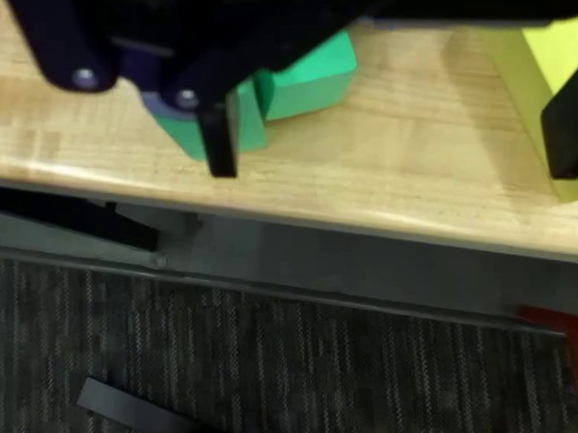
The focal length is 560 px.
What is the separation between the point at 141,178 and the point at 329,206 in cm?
9.0

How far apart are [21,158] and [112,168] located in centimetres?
4.6

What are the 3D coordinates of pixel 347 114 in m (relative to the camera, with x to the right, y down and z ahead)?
(0.027, -0.047, 0.262)

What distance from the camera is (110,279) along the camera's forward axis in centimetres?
130.6

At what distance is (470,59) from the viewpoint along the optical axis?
0.864 feet

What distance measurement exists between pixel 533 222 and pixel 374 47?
0.108m

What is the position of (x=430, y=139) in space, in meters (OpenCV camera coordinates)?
(0.064, -0.035, 0.260)

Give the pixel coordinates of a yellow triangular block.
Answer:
(571, 58)

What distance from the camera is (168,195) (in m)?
0.267

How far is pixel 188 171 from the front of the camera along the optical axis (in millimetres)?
267

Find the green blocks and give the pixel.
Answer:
[306,84]

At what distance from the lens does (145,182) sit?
10.53 inches

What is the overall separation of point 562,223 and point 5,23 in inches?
11.24

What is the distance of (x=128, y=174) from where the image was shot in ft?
0.880

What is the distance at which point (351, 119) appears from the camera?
26.2cm

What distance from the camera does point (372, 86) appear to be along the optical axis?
0.863ft
